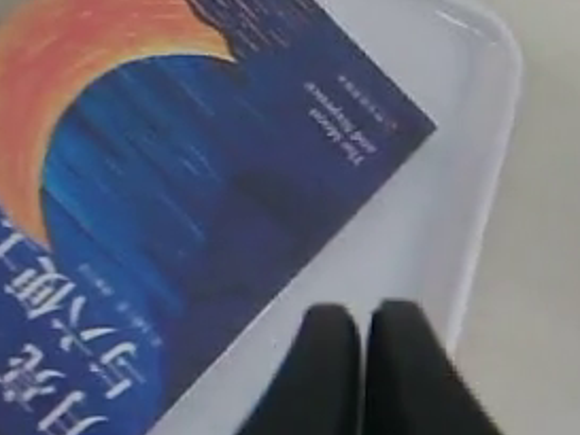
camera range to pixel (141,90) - 41 centimeters
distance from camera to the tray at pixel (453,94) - 47 centimeters
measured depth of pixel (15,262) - 38 centimeters
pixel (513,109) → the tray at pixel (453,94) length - 3 centimeters
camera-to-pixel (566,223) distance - 47 centimeters
